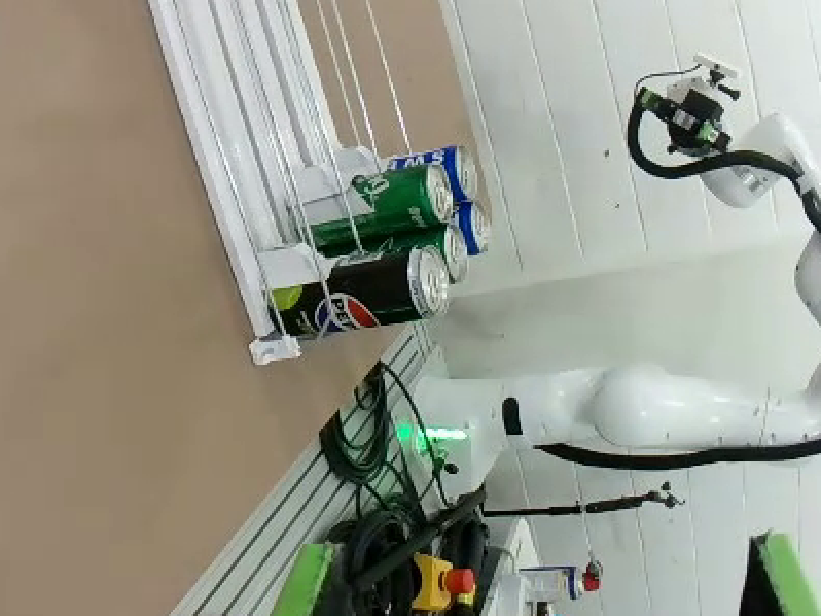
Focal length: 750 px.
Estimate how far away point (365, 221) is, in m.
0.597
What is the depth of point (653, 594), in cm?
244.2
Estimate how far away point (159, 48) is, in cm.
49.8
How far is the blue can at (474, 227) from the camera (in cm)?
67.8
